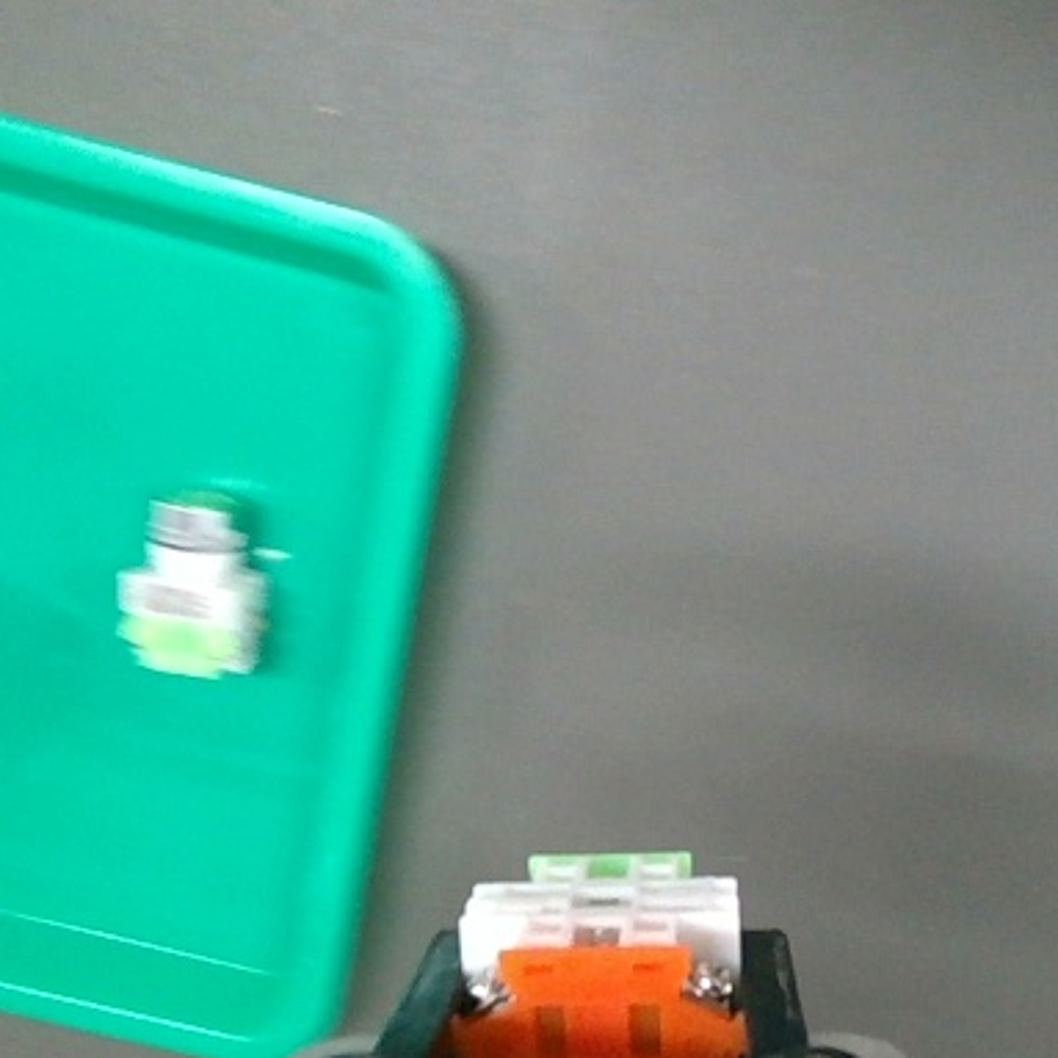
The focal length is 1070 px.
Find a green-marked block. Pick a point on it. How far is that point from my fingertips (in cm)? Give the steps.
Where the fingertips would meet: pixel (612, 1038), depth ≈ 16.4 cm
Green-marked block: pixel (191, 589), depth ≈ 37.1 cm
Forward = object depth − fingertip depth = 37.1 − 16.4 = 20.7 cm
Right of the fingertips ≈ -15.9 cm
Down from the fingertips ≈ -7.7 cm
Distance = √(forward² + right² + down²) = √(20.7² + (-15.9)² + (-7.7)²) = 27.2 cm
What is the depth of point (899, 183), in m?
0.352
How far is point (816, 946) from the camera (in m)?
0.436
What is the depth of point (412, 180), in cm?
35.6
